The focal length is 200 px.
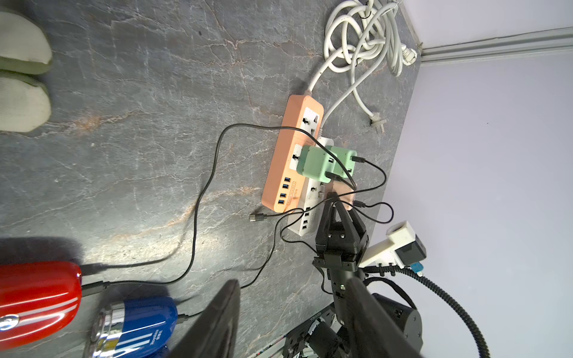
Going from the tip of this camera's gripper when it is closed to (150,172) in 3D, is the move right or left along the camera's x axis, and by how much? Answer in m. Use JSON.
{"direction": "left", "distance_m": 0.136}

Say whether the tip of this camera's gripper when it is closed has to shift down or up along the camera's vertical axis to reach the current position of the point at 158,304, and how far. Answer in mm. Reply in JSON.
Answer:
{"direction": "down", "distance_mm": 77}

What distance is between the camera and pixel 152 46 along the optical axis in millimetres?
177

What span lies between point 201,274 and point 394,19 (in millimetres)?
480

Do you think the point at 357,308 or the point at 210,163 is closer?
the point at 357,308

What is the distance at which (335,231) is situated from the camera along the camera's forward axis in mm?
293

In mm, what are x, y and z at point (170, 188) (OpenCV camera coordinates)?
(-125, 12, 213)

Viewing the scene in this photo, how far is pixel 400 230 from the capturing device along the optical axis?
25.8 cm

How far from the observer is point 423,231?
2.082ft

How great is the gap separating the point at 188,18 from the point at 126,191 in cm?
16.3

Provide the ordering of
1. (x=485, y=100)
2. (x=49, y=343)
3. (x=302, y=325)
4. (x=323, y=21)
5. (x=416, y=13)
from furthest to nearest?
1. (x=485, y=100)
2. (x=416, y=13)
3. (x=302, y=325)
4. (x=323, y=21)
5. (x=49, y=343)

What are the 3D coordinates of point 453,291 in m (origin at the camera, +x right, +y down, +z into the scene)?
(0.478, 0.311, 0.584)

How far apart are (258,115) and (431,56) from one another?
66.1 centimetres

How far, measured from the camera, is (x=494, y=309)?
52.7 cm

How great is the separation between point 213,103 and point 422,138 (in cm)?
66.7

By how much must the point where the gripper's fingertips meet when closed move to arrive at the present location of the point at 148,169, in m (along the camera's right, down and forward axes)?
(-0.137, -0.058, 0.100)

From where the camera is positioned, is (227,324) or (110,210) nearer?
(227,324)

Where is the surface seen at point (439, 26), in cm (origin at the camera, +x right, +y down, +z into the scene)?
(40.2, -37.5, 53.7)

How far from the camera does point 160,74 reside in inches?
7.26

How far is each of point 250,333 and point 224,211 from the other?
0.784 ft

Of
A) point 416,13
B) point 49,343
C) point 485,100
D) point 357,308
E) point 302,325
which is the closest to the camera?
point 357,308

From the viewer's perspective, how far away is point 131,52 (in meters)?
0.17

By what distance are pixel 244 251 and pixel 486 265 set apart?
0.65 m

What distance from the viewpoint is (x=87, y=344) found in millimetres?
183

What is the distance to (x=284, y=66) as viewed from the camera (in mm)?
276

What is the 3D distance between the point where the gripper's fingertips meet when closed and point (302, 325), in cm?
48.0
